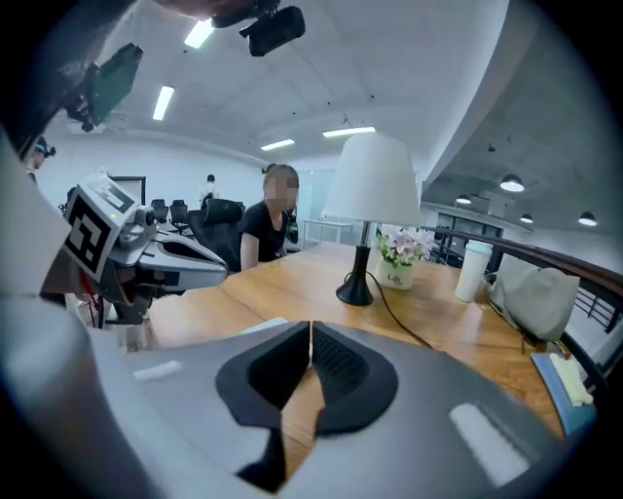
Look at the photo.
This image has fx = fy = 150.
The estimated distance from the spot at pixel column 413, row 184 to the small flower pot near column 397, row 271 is 26.1 cm.
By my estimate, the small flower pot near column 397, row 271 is 39.3 cm from the camera.
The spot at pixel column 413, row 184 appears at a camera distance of 21.9 cm.
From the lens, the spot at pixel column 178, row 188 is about 303.5 cm away.
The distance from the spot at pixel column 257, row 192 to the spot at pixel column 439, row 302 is 565.1 cm.
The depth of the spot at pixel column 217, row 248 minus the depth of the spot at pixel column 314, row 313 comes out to 54.4 cm.
